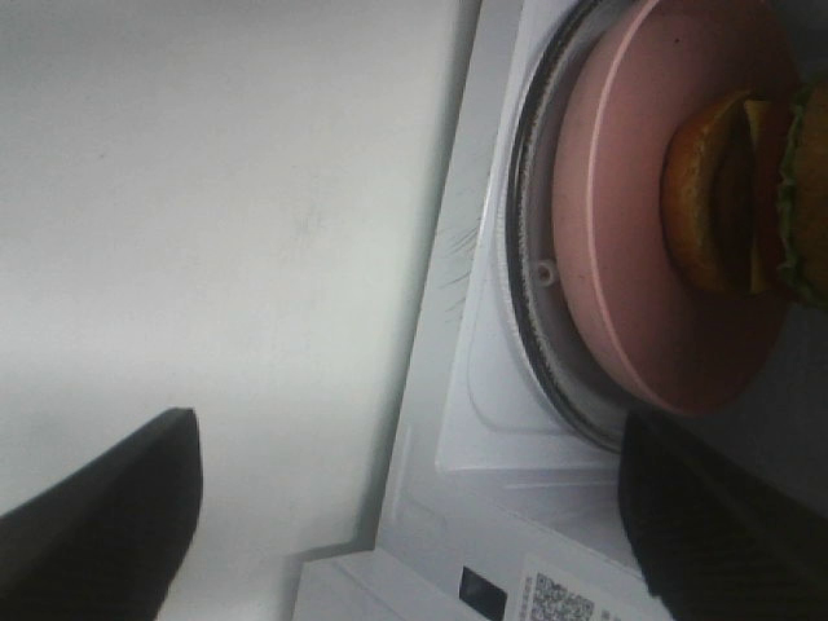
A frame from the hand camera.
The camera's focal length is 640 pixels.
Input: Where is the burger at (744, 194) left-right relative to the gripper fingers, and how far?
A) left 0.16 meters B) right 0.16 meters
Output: B
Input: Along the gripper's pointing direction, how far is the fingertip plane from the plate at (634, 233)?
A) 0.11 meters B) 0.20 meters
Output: B
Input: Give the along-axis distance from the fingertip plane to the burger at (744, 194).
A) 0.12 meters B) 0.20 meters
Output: B
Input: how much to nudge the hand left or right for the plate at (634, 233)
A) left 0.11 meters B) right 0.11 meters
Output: B
